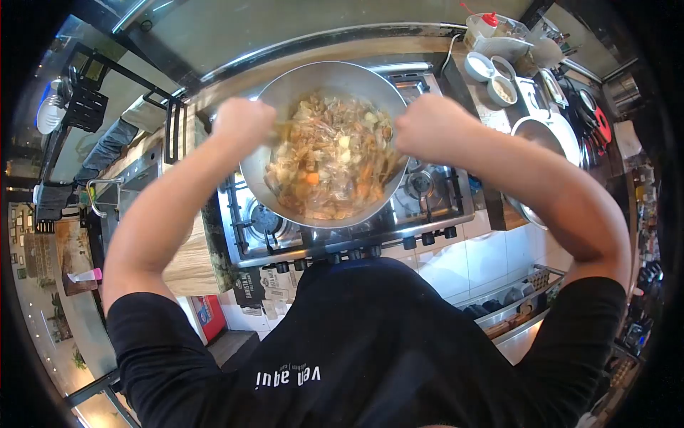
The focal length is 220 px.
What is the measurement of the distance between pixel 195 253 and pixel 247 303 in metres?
1.10

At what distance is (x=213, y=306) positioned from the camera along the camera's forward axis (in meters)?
1.40

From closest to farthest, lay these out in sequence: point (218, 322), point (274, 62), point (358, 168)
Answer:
1. point (358, 168)
2. point (274, 62)
3. point (218, 322)

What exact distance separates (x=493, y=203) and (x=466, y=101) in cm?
33.8

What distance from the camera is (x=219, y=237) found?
65.5 centimetres

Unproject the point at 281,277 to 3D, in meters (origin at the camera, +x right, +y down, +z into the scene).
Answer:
(-0.415, 0.429, 1.471)

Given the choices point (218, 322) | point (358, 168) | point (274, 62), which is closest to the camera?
point (358, 168)

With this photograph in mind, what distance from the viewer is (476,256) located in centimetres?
136.0

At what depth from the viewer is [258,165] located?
1.671 ft

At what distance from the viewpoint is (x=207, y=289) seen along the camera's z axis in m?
0.58

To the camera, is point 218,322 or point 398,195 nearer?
point 398,195

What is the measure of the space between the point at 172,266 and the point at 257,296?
39.27 inches

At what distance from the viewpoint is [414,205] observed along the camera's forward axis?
0.62 metres

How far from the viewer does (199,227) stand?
0.58m

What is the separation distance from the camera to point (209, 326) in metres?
1.27

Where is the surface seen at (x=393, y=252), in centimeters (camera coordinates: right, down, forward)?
(34.9, 23.1, 140.9)

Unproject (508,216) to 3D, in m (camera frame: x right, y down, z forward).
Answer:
(0.506, -0.003, 0.517)

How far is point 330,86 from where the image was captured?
51.5 centimetres

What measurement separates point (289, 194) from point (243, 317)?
57.66 inches

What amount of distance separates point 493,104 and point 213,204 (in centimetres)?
98.8

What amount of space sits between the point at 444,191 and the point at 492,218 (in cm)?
19.1

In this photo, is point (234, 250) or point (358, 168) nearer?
point (358, 168)
